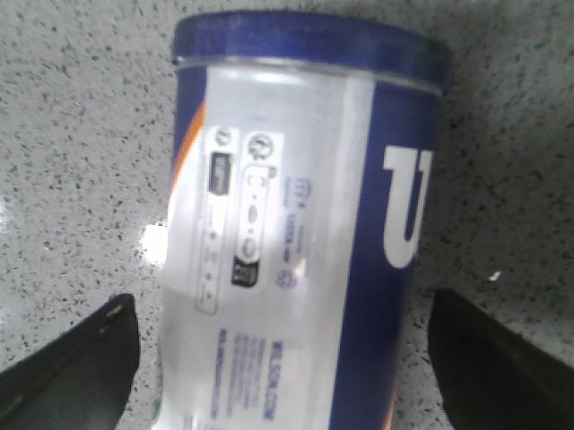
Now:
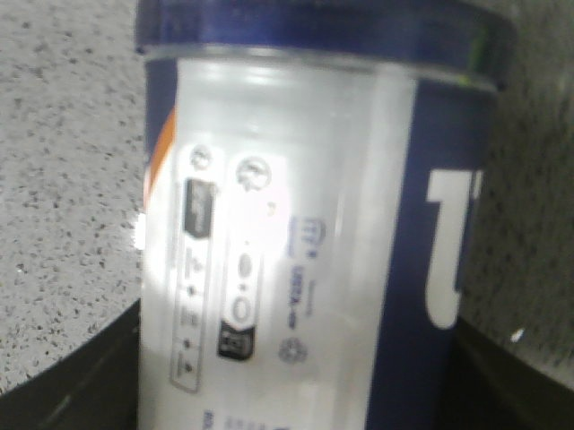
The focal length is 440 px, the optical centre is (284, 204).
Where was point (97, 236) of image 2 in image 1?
[115, 211]
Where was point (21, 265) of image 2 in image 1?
[47, 243]
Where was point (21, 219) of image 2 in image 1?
[46, 201]
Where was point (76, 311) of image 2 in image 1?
[97, 281]
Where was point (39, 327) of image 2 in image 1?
[64, 299]
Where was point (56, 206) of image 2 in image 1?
[78, 187]
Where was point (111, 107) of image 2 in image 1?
[128, 96]
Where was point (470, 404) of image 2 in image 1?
on the gripper
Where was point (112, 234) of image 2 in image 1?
[128, 209]
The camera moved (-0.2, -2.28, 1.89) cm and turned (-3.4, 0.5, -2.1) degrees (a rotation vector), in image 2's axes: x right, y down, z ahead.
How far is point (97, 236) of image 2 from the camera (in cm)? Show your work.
Match in image 1: (115, 211)
Lens distortion: small
Without the rotation = (115, 211) rotated by (3.4, -0.5, 2.1) degrees = (111, 179)
Shift in y = 179 − 236 = -57 px
Pixels from centre = 179 − 204 = -25 px
Depth = (focal length × move down − pixels from centre × move ahead) / shift = (440 × (-2.28) − (-25) × 1.89) / (-57) = (-1003.2 − (-47.25)) / (-57) = -955.95 / (-57) = 16.8 cm
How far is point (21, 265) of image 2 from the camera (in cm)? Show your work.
Match in image 1: (47, 243)
Lens distortion: small
Without the rotation = (47, 243) rotated by (3.4, -0.5, 2.1) degrees = (42, 208)
Shift in y = 208 − 265 = -57 px
Pixels from centre = 208 − 204 = 4 px
Depth = (focal length × move down − pixels from centre × move ahead) / shift = (440 × (-2.28) − 4 × 1.89) / (-57) = (-1003.2 − 7.56) / (-57) = -1010.76 / (-57) = 17.7 cm
